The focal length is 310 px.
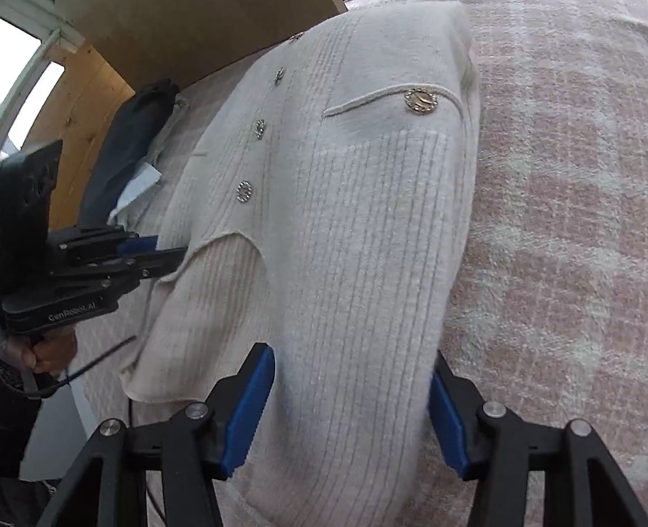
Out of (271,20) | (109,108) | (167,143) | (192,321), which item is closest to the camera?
(192,321)

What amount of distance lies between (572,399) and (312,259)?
0.11 metres

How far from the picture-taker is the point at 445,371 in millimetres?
91

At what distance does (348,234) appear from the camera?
107 millimetres

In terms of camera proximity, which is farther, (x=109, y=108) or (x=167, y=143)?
(x=109, y=108)

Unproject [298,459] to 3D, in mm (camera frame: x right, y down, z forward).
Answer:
(-11, 76, 105)

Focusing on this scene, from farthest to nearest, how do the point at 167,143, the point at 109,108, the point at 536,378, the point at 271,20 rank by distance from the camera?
1. the point at 109,108
2. the point at 167,143
3. the point at 271,20
4. the point at 536,378

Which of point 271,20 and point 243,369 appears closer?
point 243,369

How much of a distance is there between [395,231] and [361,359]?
42 mm

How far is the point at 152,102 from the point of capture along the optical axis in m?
0.35

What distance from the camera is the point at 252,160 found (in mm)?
171

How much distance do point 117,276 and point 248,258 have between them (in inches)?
3.60

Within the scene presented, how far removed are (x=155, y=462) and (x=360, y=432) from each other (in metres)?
0.06

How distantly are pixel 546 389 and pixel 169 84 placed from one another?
51.6 centimetres

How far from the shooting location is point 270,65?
0.613 ft

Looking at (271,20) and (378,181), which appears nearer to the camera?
(378,181)

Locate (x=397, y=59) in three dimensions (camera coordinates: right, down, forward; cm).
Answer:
(3.1, -8.9, 11.3)

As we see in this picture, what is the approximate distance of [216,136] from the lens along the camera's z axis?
209 millimetres

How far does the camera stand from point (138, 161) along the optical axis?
349mm

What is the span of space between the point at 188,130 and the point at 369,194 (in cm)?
36.3

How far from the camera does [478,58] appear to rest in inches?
5.93

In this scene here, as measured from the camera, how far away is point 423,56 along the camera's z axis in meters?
0.11

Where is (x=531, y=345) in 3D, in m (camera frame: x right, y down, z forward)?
(0.078, 0.031, 0.097)
